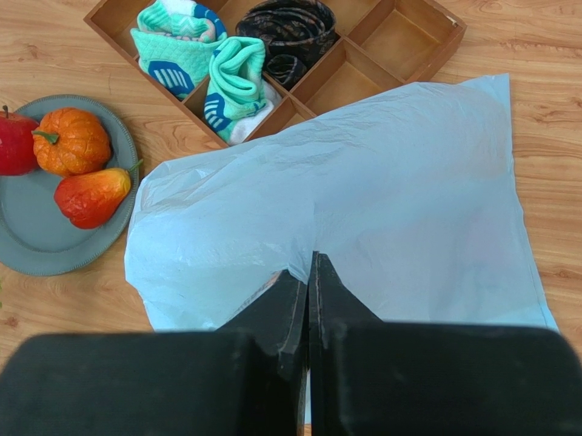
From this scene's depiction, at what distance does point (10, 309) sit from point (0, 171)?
0.169 meters

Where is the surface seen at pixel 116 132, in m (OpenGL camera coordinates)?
(-0.205, 0.101, -0.468)

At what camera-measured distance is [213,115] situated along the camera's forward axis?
0.430 metres

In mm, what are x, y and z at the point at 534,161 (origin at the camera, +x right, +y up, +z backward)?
(257, 60, -398)

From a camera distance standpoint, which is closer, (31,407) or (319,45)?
(31,407)

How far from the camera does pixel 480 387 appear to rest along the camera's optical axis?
3.0cm

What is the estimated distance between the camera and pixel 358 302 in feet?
0.316

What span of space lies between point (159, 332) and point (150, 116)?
1.635ft

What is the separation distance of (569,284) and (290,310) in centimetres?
40.2

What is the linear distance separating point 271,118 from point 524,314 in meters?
0.318

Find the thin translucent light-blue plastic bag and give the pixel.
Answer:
(399, 172)

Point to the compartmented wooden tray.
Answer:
[436,40]

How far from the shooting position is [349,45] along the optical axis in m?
0.407

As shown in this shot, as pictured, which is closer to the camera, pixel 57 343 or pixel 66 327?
pixel 57 343

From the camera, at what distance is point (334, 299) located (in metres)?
0.098

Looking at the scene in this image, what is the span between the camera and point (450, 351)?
0.106 ft

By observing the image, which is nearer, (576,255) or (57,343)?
(57,343)

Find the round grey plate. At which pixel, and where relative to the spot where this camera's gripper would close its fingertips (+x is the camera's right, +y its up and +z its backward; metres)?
[16,238], offset (-0.338, -0.008, -0.336)

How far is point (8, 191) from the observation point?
19.61 inches

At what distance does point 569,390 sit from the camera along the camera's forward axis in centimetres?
3.0
